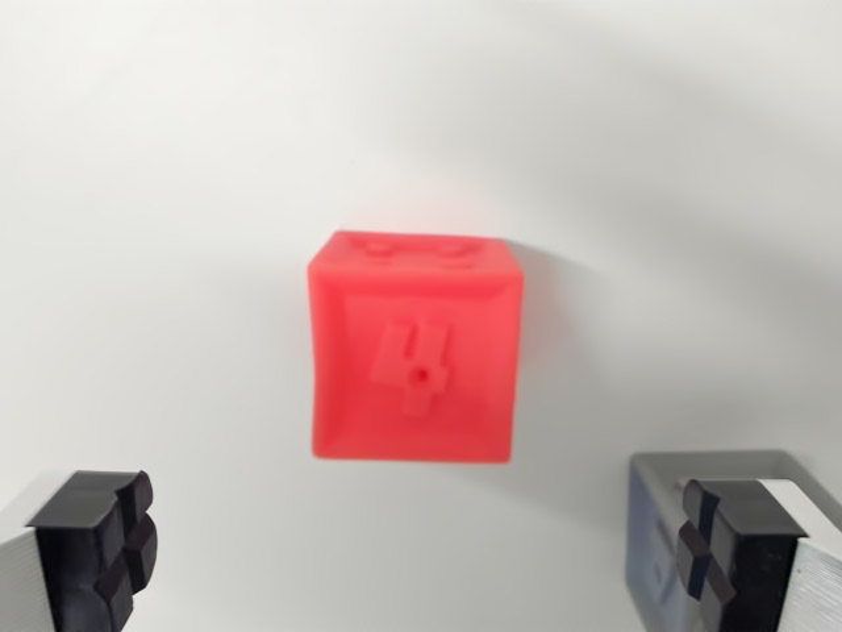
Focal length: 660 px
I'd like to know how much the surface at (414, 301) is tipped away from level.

9 deg

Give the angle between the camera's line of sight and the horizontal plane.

73 deg

